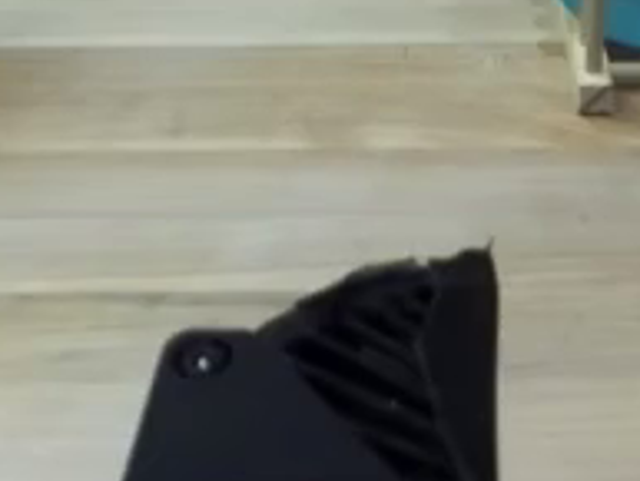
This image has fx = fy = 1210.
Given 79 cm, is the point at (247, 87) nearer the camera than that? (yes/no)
yes
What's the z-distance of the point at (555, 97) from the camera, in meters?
0.541 m
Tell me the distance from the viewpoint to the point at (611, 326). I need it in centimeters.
42.1 cm
